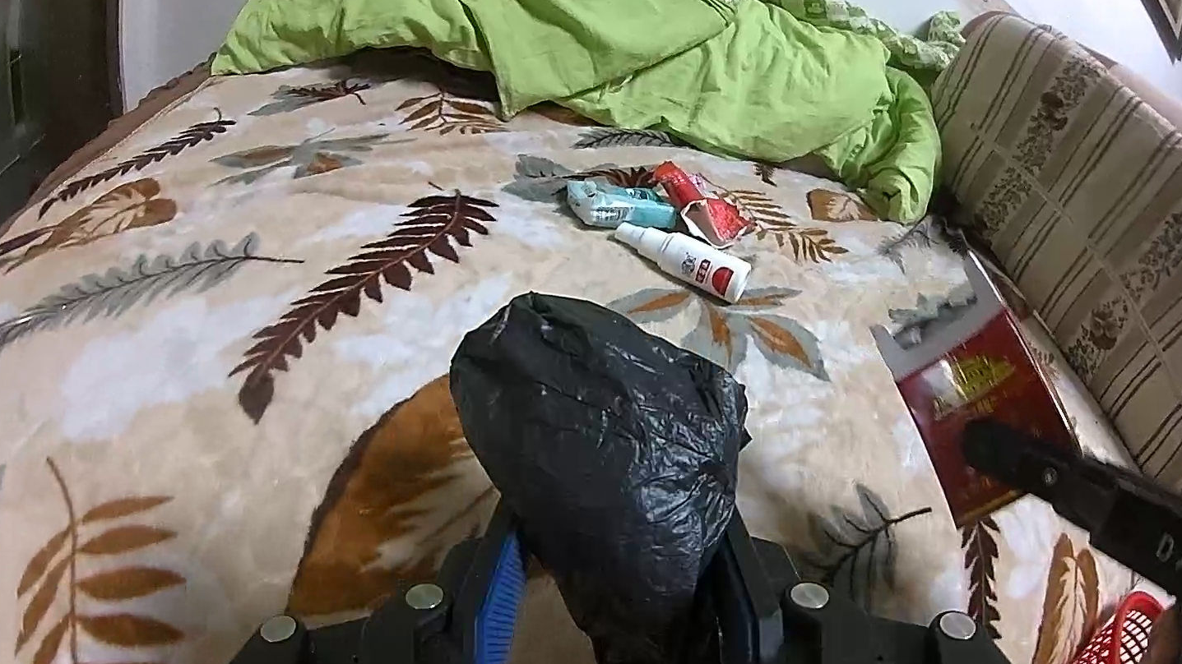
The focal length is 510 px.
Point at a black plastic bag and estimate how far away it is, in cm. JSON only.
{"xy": [608, 435], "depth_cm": 9.0}
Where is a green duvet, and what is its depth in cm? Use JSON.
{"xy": [617, 4], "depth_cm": 49.1}
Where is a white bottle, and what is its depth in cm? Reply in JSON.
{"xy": [690, 260], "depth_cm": 33.2}
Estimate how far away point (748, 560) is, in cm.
8.7
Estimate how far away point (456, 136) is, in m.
0.421
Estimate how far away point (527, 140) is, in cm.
45.3
